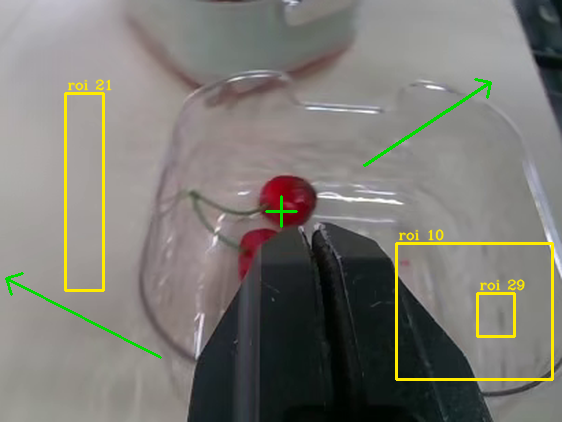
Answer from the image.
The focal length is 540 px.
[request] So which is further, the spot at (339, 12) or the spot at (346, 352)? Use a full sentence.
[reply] Of the spot at (339, 12) and the spot at (346, 352), the one with the larger depth is the spot at (339, 12).
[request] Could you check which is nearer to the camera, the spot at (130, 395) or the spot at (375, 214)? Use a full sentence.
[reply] Of the spot at (375, 214) and the spot at (130, 395), the one nearer the lens is the spot at (130, 395).
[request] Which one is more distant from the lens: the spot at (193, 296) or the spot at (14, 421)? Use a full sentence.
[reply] Depth comparison of the spot at (193, 296) and the spot at (14, 421): the farther is the spot at (193, 296).
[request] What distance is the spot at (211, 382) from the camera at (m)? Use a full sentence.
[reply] Along the camera's viewing axis, the spot at (211, 382) is 0.063 m out.
